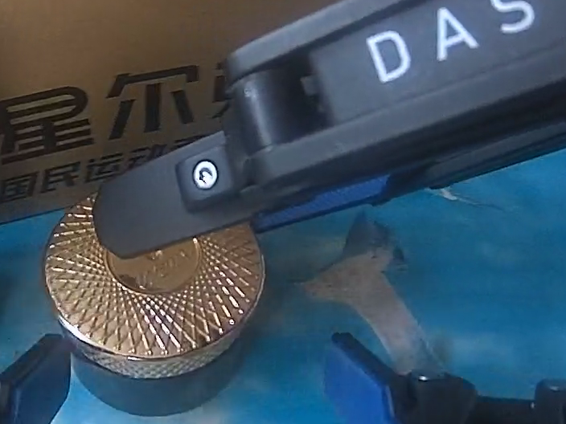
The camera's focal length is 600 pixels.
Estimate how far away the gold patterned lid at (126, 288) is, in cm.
14.8
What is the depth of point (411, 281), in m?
0.208
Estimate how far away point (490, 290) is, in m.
0.206
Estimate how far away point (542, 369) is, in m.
0.183
